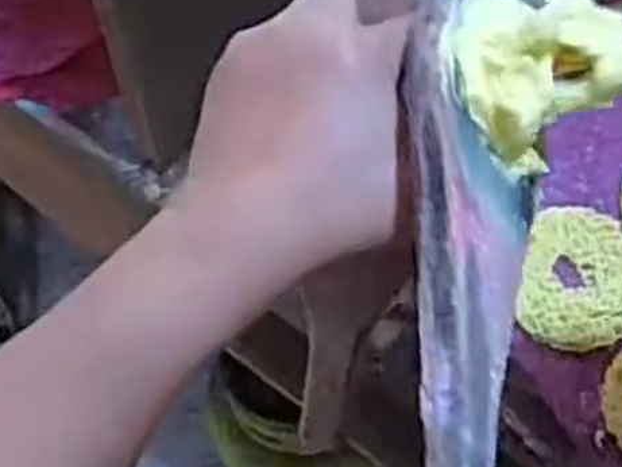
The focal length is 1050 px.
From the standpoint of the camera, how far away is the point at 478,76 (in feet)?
0.999

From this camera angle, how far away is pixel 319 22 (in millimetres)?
338

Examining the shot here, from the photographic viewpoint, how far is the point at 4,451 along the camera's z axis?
335 millimetres

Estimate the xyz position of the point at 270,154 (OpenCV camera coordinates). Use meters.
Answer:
(-0.012, -0.024, 0.324)

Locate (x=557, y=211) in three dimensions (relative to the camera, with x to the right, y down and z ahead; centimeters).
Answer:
(13.0, -1.2, 54.6)

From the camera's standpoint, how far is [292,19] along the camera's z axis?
1.112 ft

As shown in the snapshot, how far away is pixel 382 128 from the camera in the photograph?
32.6cm

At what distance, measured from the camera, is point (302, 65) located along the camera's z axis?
326mm

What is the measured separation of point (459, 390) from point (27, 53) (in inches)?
27.35

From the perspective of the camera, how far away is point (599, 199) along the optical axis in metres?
0.561

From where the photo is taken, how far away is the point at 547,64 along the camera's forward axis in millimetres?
304

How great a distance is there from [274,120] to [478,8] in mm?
70

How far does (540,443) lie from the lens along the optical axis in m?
0.482

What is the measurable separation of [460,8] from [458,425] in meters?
0.124

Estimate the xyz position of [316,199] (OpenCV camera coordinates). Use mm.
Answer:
(2, -10, 318)
